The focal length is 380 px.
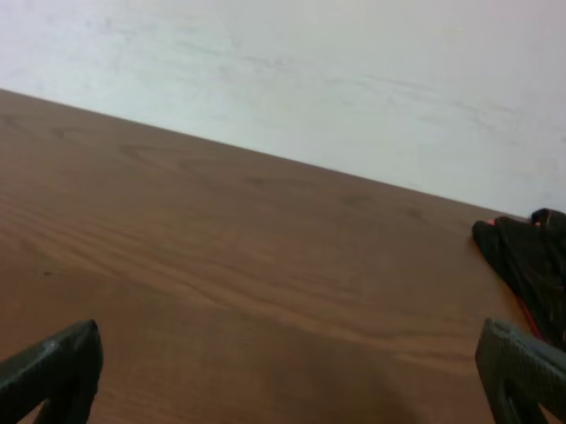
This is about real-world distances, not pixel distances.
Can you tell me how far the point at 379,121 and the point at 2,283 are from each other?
48.8 cm

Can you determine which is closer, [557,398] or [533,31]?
[557,398]

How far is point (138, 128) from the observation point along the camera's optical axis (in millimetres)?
619

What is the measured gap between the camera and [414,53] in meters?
0.514

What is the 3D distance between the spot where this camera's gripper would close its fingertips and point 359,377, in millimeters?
223

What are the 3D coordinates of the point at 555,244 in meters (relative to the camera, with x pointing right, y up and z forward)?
(0.324, -0.038, 0.447)

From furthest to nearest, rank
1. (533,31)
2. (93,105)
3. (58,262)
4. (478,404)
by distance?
(93,105) → (533,31) → (58,262) → (478,404)

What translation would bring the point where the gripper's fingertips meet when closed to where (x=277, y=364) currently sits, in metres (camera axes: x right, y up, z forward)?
(-0.005, -0.080, 0.192)

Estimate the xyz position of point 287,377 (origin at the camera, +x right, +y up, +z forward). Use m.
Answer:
(0.003, -0.121, 0.280)

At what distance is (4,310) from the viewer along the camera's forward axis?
28.7cm

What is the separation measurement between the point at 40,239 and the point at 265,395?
0.256 meters

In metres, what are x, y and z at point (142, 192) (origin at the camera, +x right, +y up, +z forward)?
(-0.168, 0.023, 0.458)

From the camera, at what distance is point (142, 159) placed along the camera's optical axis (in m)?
0.533

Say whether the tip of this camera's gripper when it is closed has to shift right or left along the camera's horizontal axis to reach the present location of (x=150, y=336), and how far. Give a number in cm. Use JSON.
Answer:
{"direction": "left", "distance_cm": 10.1}

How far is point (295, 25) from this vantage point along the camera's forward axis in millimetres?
525

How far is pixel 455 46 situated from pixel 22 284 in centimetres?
55.5

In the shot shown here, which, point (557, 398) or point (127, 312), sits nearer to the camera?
point (557, 398)

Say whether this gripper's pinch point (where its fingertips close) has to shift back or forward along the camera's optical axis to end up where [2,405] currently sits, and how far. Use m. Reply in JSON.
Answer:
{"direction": "back", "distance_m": 0.030}

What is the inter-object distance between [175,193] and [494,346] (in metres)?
0.427

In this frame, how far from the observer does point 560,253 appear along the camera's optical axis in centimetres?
43.2

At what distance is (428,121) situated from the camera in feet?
1.809

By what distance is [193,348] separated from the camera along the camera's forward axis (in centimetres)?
28.7

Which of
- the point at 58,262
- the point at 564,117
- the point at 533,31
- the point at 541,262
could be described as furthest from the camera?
the point at 564,117

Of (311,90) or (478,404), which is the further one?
(311,90)

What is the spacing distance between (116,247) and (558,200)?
60.8 centimetres

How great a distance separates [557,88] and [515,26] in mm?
102

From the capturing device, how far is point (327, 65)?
0.541 metres
